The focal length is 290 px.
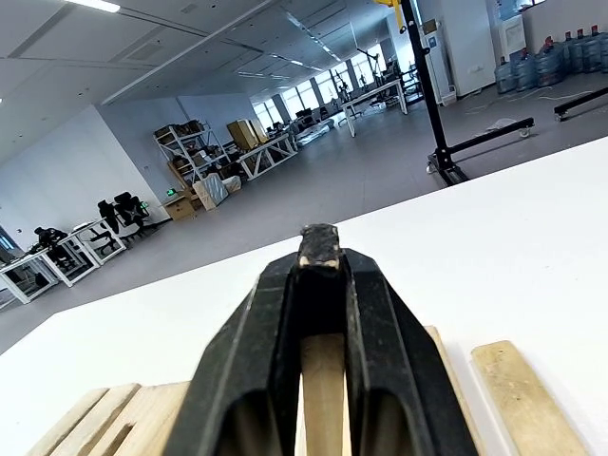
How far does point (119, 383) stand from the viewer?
32.2 centimetres

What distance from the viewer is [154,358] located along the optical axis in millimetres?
335

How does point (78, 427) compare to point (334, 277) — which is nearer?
point (334, 277)

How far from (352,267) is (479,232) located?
256 millimetres

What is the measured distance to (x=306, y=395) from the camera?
0.08m

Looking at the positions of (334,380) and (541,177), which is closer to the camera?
(334,380)

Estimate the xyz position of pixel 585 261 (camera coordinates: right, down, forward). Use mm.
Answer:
(194, 14, 204)

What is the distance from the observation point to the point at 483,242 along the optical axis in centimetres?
26.9

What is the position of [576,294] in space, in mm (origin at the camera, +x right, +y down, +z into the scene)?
(170, 34, 185)

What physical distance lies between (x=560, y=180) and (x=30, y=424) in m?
0.65

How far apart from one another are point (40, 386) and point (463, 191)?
2.080ft

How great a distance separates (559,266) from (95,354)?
0.55m

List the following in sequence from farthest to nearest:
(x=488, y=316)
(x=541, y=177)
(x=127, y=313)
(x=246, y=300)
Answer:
1. (x=127, y=313)
2. (x=541, y=177)
3. (x=488, y=316)
4. (x=246, y=300)

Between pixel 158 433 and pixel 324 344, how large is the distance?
0.614ft

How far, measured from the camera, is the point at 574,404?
135 millimetres

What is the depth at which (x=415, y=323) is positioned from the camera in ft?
0.21

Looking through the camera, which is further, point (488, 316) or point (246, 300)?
point (488, 316)

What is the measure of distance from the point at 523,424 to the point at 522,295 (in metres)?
0.10

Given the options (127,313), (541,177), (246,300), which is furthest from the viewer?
(127,313)

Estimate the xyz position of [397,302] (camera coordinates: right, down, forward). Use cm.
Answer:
(2.0, 1.4, 6.7)

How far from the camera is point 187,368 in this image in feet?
0.95

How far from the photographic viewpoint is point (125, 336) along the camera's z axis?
42.2 cm

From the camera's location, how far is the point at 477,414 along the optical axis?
0.483ft
